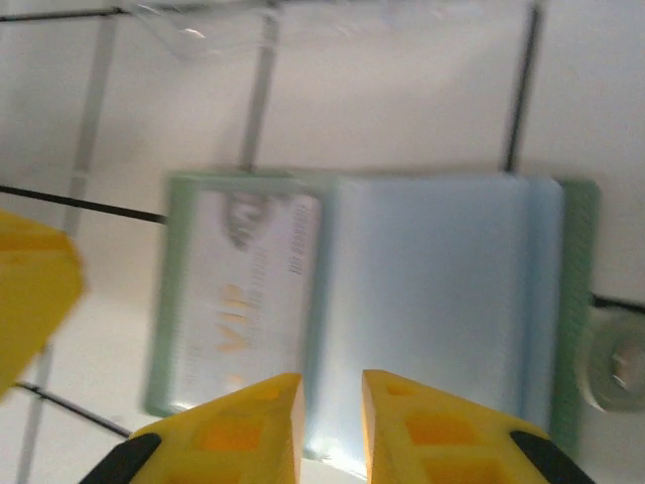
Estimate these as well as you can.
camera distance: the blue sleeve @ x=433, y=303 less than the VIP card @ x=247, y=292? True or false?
true

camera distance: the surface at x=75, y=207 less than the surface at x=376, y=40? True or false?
false

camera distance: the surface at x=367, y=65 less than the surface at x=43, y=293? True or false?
false

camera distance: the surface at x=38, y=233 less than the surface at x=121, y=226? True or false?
true

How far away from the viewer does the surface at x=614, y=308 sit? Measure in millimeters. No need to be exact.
115 millimetres

